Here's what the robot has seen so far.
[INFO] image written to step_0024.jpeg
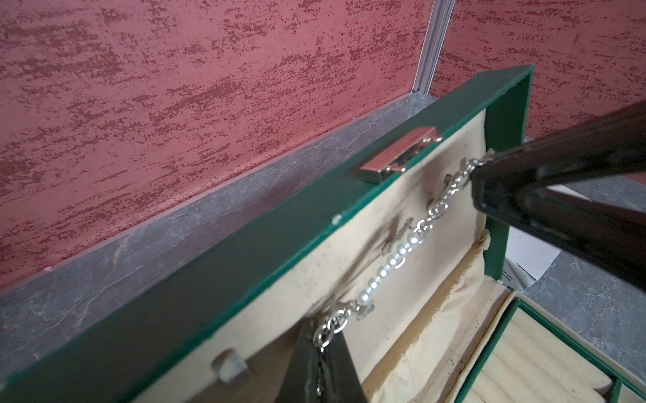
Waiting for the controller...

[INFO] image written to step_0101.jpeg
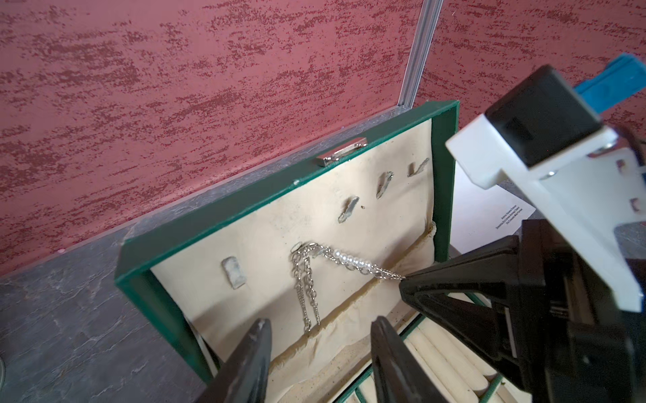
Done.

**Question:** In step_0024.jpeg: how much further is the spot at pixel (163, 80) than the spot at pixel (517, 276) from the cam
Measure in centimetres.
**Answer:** 4.3cm

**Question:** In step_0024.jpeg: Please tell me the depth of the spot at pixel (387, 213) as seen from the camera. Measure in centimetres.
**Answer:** 10.6cm

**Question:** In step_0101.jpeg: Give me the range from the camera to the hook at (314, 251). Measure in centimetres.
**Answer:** 15.7cm

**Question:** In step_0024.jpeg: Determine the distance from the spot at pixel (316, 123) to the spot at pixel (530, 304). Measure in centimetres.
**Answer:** 41.9cm

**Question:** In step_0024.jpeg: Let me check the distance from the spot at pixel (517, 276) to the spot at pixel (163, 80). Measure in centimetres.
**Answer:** 45.3cm

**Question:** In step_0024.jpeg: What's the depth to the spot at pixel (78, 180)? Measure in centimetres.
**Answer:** 27.9cm

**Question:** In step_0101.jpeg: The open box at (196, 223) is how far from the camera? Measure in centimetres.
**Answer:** 10.3cm

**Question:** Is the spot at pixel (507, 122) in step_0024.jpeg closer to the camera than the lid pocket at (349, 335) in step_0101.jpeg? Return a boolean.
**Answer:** true

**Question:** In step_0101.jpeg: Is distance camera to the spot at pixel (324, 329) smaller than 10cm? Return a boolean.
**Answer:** false

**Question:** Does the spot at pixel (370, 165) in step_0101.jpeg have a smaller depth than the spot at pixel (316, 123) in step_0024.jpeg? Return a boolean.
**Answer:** true

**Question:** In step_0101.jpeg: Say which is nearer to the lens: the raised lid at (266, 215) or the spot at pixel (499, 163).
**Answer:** the spot at pixel (499, 163)

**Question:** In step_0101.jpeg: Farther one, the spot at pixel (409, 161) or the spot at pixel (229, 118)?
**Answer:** the spot at pixel (229, 118)

